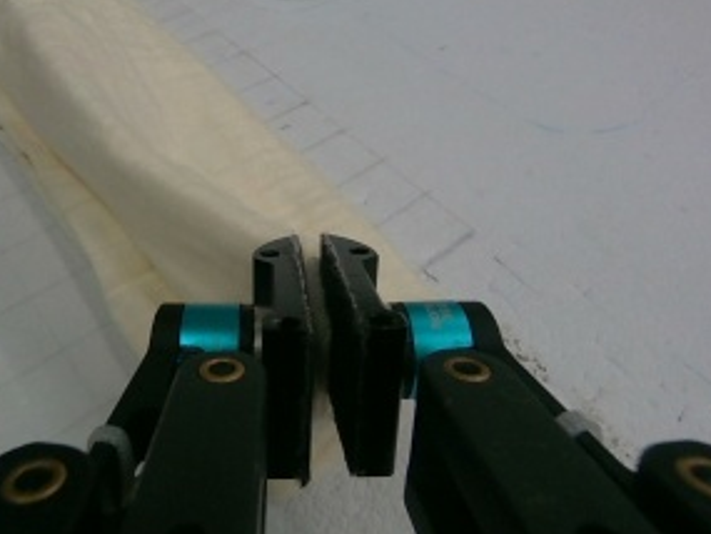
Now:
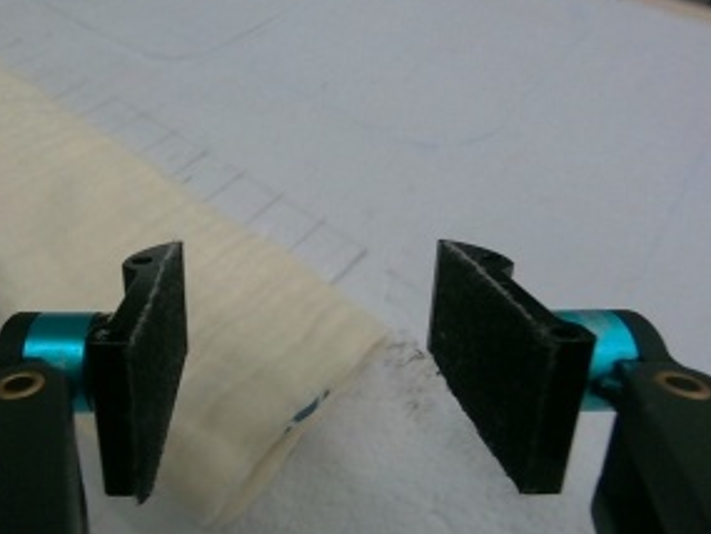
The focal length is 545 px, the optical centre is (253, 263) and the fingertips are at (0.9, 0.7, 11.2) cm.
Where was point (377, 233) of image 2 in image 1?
[487, 215]
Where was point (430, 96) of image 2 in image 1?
[561, 75]
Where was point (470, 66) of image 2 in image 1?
[610, 49]
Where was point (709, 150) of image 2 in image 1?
out of view
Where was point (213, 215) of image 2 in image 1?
[308, 168]
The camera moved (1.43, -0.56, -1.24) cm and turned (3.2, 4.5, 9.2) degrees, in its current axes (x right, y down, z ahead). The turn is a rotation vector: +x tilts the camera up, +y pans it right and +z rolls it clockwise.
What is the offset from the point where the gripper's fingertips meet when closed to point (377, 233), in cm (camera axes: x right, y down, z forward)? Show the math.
In image 1: (487, 215)
Lens distortion: small
With the camera's turn undone = (487, 215) rotated by (-3.2, -4.5, -9.2) degrees = (429, 214)
Parallax in x = 429 - 377 = 52 px
Pixels from centre = 429 - 253 = 176 px
Depth = (focal length · move right - pixels from centre · move ahead) / parallax = (545 · 1.43 - 176 · (-1.24)) / 52 = (779.35 - (-218.24)) / 52 = 997.59 / 52 = 19.2 cm
Right of the camera = (x - centre x) · depth / focal length = (377 - 253) · 19.2 / 545 = 4.4 cm
Down from the camera = (y - centre y) · depth / focal length = (233 - 263) · 19.2 / 545 = -1.1 cm
From the fingertips = (right, down, depth) - fingertips = (4.4, -1.1, 19.2) - (0.9, 0.7, 11.2) = (3.5, -1.8, 8.0) cm
Between the fingers? no
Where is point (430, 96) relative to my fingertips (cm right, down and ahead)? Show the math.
In image 1: (561, 75)
Lens distortion: small
With the camera's turn undone = (561, 75) rotated by (-3.2, -4.5, -9.2) degrees = (473, 74)
Parallax in x = 473 - 430 = 43 px
Pixels from centre = 473 - 253 = 220 px
Depth = (focal length · move right - pixels from centre · move ahead) / parallax = (545 · 1.43 - 220 · (-1.24)) / 43 = (779.35 - (-272.8)) / 43 = 1052.15 / 43 = 24.5 cm
Right of the camera = (x - centre x) · depth / focal length = (430 - 253) · 24.5 / 545 = 8.0 cm
Down from the camera = (y - centre y) · depth / focal length = (96 - 263) · 24.5 / 545 = -7.5 cm
From the fingertips = (right, down, depth) - fingertips = (8.0, -7.5, 24.5) - (0.9, 0.7, 11.2) = (7.1, -8.2, 13.3) cm
Between the fingers? no
